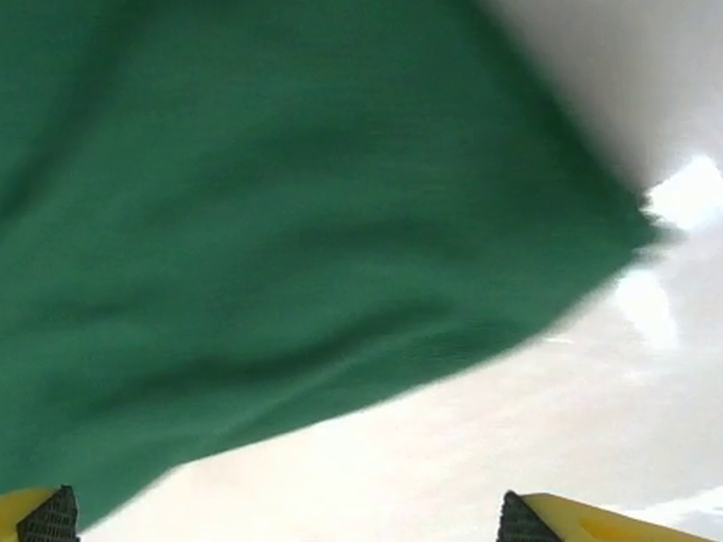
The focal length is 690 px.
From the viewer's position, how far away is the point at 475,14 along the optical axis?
4.85 inches

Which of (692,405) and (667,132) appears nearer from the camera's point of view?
(667,132)

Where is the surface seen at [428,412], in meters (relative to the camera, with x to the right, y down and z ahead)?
(0.016, 0.035, 0.172)

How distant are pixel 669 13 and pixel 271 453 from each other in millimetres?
139

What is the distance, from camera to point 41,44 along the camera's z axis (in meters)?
0.138

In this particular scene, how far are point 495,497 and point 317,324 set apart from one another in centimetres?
6.7

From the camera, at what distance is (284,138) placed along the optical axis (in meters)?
0.139

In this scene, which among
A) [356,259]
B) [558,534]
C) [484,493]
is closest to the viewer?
[558,534]

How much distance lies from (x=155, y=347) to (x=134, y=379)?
1.5cm

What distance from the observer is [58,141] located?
0.149 m

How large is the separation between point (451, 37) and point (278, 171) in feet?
0.140

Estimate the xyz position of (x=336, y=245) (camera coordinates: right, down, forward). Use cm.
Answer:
(-0.6, -0.5, 15.0)

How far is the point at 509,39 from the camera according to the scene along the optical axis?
0.124 metres

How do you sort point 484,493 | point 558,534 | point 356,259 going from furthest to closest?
1. point 484,493
2. point 356,259
3. point 558,534

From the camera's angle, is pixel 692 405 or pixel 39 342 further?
pixel 39 342

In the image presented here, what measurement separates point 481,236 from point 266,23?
59 millimetres

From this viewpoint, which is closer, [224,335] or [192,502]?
[224,335]

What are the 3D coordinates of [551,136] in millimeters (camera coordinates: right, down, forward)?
(34, -25, 132)

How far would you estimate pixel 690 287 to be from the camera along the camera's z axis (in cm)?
14.2

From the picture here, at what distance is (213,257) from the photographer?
15.8cm

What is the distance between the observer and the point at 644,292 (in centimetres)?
14.5

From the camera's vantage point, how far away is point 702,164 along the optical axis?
0.129m
